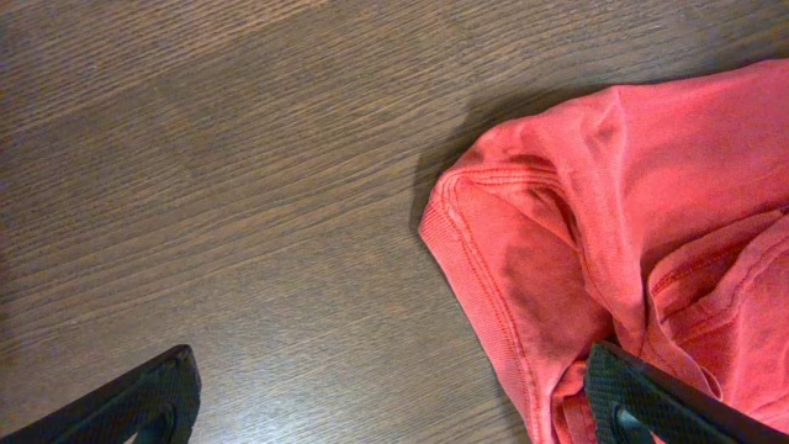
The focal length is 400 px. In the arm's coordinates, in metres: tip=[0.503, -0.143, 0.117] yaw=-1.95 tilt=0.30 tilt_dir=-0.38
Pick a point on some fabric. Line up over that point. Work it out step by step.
Fabric: at (604, 230)
Spot straight below the gripper: (393, 250)
Gap right in the image ~ 0.100 m
Gap up in the image ~ 0.016 m
Image right, in the arm's axes = (cos(yaw), sin(yaw)) = (cos(-1.95), sin(-1.95)) = (-0.370, -0.929)
Image up, in the arm's axes = (-sin(yaw), cos(yaw)) = (0.929, -0.370)
Move = gap right * image right + gap up * image up = 0.100 * (-0.370, -0.929) + 0.016 * (0.929, -0.370) = (-0.022, -0.099) m
Goal = tip + move = (0.503, -0.143) + (-0.022, -0.099) = (0.481, -0.242) m
Distance to move = sqrt((-0.022)**2 + (-0.099)**2) = 0.101 m
Lined up to begin with (within 0.02 m)? 0.101 >= 0.02, so no
